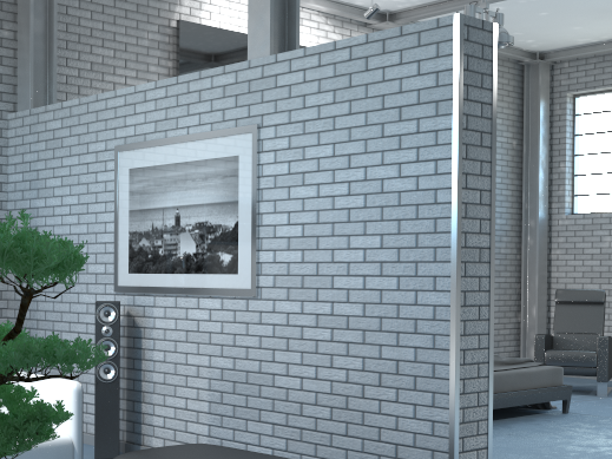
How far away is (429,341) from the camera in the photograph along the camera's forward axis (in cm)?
520

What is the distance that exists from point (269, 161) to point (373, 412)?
1.61 metres

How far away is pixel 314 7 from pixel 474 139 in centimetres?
564

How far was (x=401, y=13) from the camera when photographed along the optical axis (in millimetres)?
11131

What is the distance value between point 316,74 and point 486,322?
168 cm

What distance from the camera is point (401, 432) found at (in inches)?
209

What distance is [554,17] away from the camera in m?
11.4

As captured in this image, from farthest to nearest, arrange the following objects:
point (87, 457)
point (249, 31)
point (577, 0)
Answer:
1. point (577, 0)
2. point (87, 457)
3. point (249, 31)

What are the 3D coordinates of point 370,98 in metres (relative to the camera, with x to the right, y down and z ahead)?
(0.34, -0.68, 5.55)

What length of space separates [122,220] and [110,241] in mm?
221

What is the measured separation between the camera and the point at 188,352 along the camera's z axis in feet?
21.7

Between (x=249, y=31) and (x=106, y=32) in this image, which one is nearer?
(x=249, y=31)

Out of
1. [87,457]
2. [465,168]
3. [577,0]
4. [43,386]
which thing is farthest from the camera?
[577,0]

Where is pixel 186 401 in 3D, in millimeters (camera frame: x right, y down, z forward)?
(-759, 1097, 6593)

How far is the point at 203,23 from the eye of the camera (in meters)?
9.81

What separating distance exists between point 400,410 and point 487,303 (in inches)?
27.5

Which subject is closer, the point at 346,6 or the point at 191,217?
the point at 191,217

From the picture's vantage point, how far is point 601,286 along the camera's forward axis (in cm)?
1266

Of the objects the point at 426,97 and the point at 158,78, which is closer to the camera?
the point at 426,97

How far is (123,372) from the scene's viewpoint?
7.12m

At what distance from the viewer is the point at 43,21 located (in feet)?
27.6

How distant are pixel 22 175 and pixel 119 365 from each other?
6.89 feet

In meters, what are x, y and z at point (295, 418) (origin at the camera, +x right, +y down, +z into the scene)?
(-0.06, 1.07, 5.87)
